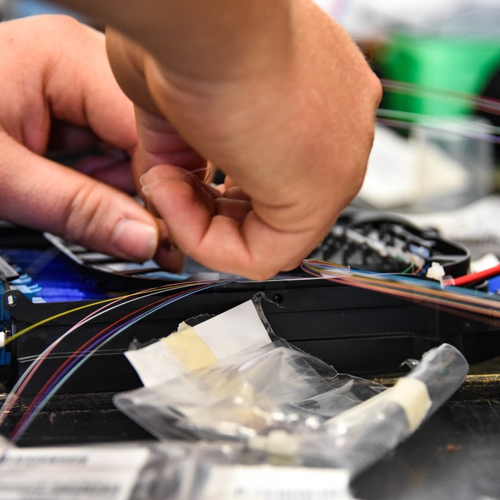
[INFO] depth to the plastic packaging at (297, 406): 46.8 cm.
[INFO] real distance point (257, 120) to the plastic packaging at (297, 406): 12.8 cm.
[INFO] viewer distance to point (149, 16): 38.1 cm.
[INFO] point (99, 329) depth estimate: 50.8 cm.
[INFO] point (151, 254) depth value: 61.7 cm.
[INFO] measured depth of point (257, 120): 41.4 cm.
